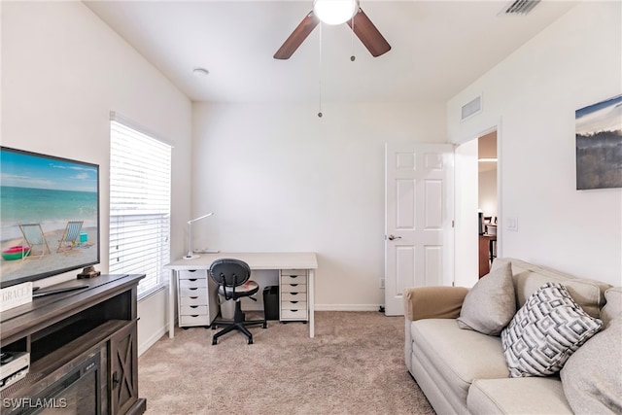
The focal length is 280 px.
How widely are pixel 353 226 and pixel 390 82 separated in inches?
68.0

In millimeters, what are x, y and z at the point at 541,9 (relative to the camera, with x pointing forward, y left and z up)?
(1845, -1536, 1319)

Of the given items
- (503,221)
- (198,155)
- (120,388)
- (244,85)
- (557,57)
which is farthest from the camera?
(198,155)

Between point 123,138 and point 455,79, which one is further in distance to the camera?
point 455,79

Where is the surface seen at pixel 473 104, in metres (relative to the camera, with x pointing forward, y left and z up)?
(2.97, -1.74, 1.10)

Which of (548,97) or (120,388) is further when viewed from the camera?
(548,97)

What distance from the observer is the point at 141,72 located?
8.06ft

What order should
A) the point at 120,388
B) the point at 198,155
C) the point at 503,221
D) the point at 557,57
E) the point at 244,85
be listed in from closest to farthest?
1. the point at 120,388
2. the point at 557,57
3. the point at 503,221
4. the point at 244,85
5. the point at 198,155

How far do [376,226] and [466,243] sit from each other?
3.77 feet

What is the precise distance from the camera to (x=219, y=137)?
11.7ft

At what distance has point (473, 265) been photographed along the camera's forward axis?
3510 millimetres

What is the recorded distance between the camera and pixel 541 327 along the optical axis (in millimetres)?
1416

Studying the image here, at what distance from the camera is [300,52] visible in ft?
7.80

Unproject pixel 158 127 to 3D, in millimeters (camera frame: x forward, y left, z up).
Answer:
(2766, 1517, 795)

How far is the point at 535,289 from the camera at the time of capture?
1.72m

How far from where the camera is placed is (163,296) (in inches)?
114

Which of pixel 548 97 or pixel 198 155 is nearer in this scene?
pixel 548 97

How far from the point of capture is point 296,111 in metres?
3.55

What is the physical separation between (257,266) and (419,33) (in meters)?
2.48

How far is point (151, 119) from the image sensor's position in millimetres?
2625

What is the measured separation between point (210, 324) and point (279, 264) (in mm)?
1047

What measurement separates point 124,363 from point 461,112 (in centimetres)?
386

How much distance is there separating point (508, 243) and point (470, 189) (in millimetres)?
1251
